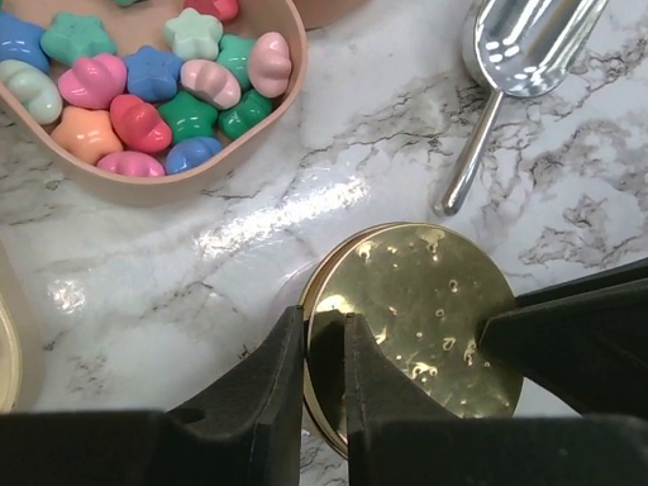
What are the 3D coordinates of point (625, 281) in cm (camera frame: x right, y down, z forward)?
(9.5, 1.2, 15.0)

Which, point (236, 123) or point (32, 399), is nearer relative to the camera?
point (32, 399)

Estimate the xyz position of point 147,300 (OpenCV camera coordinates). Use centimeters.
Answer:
(-6.9, 2.3, 19.7)

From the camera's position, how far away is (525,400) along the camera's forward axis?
0.243m

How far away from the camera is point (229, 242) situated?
21.1cm

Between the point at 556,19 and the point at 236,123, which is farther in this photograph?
the point at 556,19

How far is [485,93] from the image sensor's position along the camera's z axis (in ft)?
0.879

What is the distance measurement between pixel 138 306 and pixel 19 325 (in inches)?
1.91

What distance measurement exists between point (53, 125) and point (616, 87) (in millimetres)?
309

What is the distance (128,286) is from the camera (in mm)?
196

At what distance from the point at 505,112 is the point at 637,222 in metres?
0.109

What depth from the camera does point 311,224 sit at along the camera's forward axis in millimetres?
224

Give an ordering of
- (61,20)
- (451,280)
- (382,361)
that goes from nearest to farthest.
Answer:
(382,361)
(451,280)
(61,20)

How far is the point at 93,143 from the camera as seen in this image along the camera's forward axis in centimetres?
18.4

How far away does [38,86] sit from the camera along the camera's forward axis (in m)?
0.177

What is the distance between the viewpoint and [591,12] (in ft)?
0.818

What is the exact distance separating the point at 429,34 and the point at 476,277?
0.503 feet

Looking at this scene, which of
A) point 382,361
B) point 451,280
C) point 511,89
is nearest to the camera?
point 382,361

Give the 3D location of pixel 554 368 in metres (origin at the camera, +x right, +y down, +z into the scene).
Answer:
(0.072, 0.039, 0.148)

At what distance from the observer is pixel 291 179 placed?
22.4cm

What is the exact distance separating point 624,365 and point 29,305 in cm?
19.8

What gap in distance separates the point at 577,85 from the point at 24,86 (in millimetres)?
282

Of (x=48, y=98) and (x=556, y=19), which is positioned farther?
(x=556, y=19)
